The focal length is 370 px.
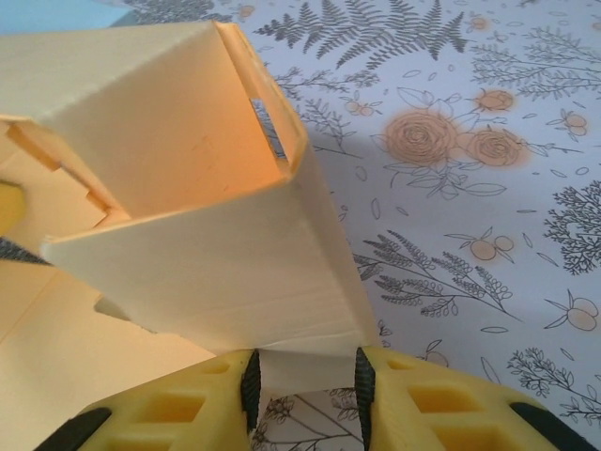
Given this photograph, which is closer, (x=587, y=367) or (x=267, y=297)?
(x=267, y=297)

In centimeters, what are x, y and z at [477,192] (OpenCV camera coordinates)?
(9.2, -1.8, 19.4)

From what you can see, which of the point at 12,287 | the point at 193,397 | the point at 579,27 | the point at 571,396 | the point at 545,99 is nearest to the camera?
the point at 193,397

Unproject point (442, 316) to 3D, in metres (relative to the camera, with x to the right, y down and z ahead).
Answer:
(0.062, 0.041, 0.163)

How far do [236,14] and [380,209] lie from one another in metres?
0.223

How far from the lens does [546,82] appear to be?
23.0 cm

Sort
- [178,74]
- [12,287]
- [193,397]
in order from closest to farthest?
1. [193,397]
2. [178,74]
3. [12,287]

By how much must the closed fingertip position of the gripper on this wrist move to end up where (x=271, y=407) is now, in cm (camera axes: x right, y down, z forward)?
(-1.4, 4.0, 5.8)

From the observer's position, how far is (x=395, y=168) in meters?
0.207

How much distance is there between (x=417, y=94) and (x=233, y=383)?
219 mm

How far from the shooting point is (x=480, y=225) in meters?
0.184

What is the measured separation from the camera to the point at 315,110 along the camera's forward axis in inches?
9.33

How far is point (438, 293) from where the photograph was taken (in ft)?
0.552

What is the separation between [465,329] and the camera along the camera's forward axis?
0.159m

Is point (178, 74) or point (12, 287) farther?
point (12, 287)

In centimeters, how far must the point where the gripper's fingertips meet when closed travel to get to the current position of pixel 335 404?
6.9

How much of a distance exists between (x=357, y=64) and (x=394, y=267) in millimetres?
155

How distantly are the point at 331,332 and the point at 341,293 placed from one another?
0.016m

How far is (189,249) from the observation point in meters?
0.068

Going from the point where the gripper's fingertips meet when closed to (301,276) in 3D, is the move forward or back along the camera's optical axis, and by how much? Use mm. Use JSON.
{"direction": "back", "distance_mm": 17}

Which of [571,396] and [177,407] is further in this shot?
[571,396]

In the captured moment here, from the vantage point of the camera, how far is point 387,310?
16.7cm

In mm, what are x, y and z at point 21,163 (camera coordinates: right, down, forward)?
(-123, -27, 158)

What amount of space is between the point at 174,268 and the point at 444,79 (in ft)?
0.755

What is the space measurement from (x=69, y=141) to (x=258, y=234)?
1.63 inches

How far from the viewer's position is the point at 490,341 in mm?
155

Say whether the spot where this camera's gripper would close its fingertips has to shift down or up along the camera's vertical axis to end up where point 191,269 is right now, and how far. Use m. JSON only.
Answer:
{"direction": "up", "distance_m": 0.027}
